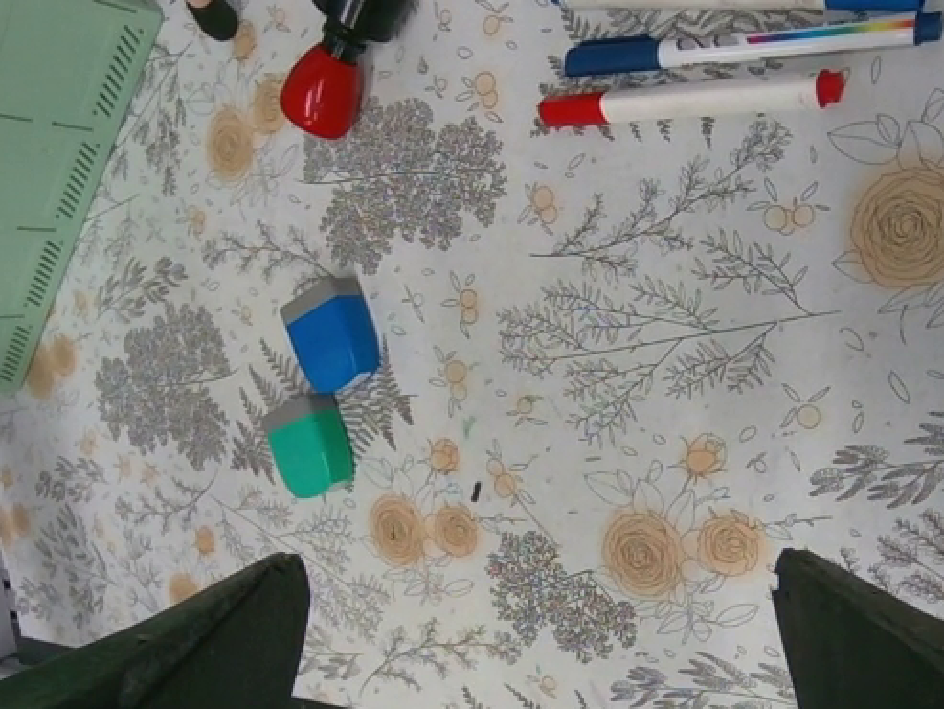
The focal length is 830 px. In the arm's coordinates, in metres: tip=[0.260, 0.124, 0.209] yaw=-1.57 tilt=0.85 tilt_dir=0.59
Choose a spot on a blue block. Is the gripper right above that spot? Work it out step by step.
Blue block: at (324, 315)
Where the gripper would land: (831, 424)
Offset right in the picture ~ -0.247 m
Offset up in the picture ~ 0.042 m
Picture right, in the arm's axes = (cos(yaw), sin(yaw)) = (cos(-1.57), sin(-1.57)) = (0.001, -1.000)
Picture up, in the arm's axes = (-sin(yaw), cos(yaw)) = (1.000, 0.001)
Move = offset right * picture right + offset up * picture up = -0.247 * (0.001, -1.000) + 0.042 * (1.000, 0.001) = (0.042, 0.247) m
Target = tip + move = (0.260, 0.124) + (0.042, 0.247) = (0.302, 0.371) m
Length of the move = sqrt(0.042**2 + 0.247**2) = 0.251 m
Lined up (within 0.02 m)? 0.251 >= 0.02, so no
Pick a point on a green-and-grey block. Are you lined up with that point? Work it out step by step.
Green-and-grey block: at (313, 455)
Where the gripper would land: (831, 424)
Offset right in the picture ~ -0.265 m
Offset up in the picture ~ -0.033 m
Picture right, in the arm's axes = (cos(yaw), sin(yaw)) = (cos(-1.57), sin(-1.57)) = (0.001, -1.000)
Picture up, in the arm's axes = (-sin(yaw), cos(yaw)) = (1.000, 0.001)
Move = offset right * picture right + offset up * picture up = -0.265 * (0.001, -1.000) + (-0.033) * (1.000, 0.001) = (-0.033, 0.265) m
Target = tip + move = (0.260, 0.124) + (-0.033, 0.265) = (0.227, 0.389) m
Length of the move = sqrt((-0.033)**2 + 0.265**2) = 0.267 m
Lined up (within 0.02 m)? 0.267 >= 0.02, so no
